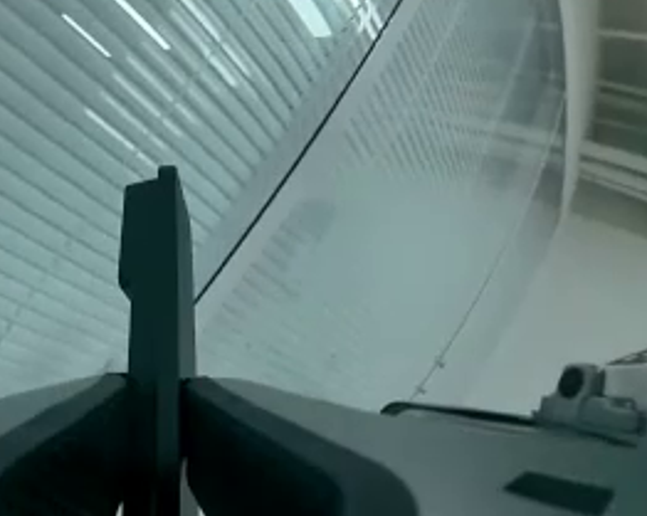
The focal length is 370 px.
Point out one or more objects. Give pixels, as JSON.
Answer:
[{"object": "handset", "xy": [154, 282]}]

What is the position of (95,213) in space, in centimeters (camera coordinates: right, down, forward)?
(-21.6, -4.0, 31.2)

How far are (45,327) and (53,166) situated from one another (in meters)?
0.183

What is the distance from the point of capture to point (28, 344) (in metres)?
0.311

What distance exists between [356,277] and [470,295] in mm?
730

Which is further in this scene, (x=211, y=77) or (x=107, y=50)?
(x=211, y=77)

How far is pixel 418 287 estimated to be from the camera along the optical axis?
0.945 metres

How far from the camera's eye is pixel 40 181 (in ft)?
0.838

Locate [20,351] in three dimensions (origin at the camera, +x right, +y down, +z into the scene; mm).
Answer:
(-307, 117, 308)

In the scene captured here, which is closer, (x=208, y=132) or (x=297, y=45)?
(x=208, y=132)

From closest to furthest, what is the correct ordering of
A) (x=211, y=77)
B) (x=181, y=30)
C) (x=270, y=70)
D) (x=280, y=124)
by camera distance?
(x=181, y=30)
(x=211, y=77)
(x=270, y=70)
(x=280, y=124)

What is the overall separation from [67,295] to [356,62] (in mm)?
486

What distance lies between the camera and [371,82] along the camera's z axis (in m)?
0.476

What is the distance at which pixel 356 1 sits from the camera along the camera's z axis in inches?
18.53

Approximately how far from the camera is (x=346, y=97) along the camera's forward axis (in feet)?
1.509

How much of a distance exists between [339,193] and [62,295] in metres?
0.407

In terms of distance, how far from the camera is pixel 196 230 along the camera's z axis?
0.418 meters

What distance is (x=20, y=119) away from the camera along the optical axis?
219 mm
